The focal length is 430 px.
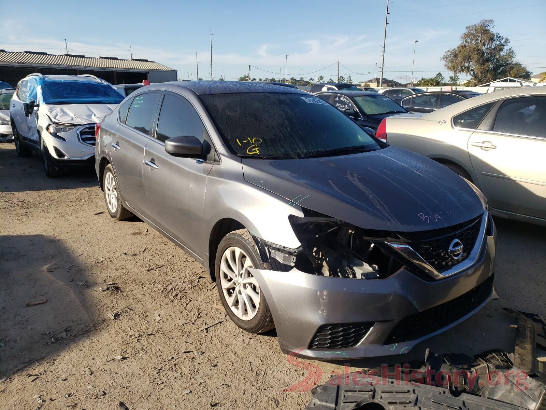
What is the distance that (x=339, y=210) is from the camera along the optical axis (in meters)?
2.54

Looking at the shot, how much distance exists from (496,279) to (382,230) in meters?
2.01

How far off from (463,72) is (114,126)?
57.8m

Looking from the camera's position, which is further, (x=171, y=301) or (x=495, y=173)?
(x=495, y=173)

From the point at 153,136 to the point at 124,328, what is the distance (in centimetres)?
184

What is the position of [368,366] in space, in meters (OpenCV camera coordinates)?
(0.60, 1.03, 2.71)

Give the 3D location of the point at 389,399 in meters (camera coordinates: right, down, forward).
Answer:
(0.57, 0.95, 2.09)

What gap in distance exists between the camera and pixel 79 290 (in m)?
3.64

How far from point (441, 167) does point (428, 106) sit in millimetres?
10448

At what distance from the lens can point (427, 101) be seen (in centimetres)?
1323

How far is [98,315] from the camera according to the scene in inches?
129

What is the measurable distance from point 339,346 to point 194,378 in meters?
0.91

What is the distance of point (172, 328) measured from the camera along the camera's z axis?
311 cm

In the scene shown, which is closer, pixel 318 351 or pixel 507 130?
pixel 318 351

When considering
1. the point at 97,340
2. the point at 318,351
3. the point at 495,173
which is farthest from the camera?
the point at 495,173

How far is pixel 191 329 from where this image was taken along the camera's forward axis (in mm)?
3104

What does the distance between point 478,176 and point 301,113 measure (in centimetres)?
233

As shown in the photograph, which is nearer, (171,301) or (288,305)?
(288,305)

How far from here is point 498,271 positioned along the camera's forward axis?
401 centimetres

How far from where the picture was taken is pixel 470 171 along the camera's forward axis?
4.89 meters

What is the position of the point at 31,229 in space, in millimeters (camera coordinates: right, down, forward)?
(-2913, 291, 5145)

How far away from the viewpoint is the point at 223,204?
3.01 m

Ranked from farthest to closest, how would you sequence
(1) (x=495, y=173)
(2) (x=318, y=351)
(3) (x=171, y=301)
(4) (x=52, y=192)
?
(4) (x=52, y=192)
(1) (x=495, y=173)
(3) (x=171, y=301)
(2) (x=318, y=351)
